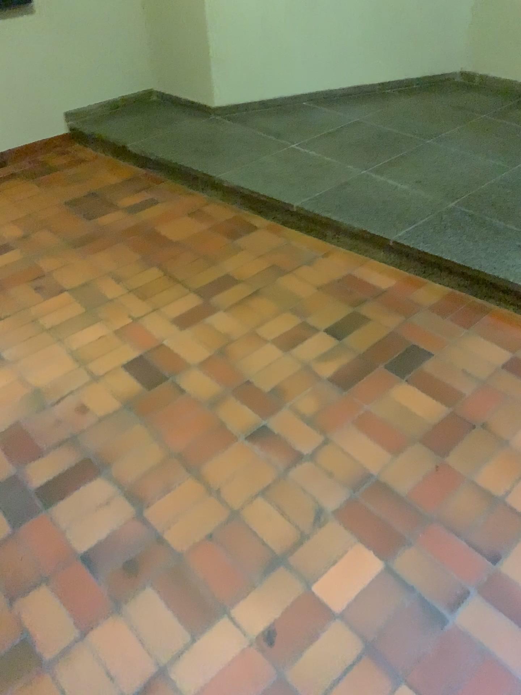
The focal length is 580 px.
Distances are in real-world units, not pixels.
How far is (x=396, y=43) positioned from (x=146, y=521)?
3693mm

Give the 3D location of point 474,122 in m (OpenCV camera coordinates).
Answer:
(1.36, -1.38, 3.66)

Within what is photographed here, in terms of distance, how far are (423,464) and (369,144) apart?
2.26 m

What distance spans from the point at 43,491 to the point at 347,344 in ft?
4.00

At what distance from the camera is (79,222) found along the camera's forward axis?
10.4 ft

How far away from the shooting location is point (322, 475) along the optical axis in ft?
5.95

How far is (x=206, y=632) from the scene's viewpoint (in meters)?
1.46

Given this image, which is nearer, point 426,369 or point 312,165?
point 426,369

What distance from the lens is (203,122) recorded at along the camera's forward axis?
151 inches

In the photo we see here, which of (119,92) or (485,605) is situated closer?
(485,605)

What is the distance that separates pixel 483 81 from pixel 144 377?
3.47 metres

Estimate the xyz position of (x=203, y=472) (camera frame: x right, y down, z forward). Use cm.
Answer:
(-18, 42, 184)

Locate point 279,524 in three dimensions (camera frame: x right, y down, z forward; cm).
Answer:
(6, 54, 169)

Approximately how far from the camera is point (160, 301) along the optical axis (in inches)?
101

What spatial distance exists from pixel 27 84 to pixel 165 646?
341 centimetres

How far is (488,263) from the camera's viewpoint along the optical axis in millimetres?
2428

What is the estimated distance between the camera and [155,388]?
2145 mm

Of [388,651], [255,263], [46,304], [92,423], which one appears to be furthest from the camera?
[255,263]

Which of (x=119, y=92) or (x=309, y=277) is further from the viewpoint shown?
(x=119, y=92)

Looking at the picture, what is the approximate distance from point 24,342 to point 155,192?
1.38m

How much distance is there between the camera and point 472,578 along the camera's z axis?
1.55 metres

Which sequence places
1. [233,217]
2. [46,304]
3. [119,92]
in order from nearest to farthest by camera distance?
[46,304] < [233,217] < [119,92]

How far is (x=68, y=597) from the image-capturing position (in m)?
1.54
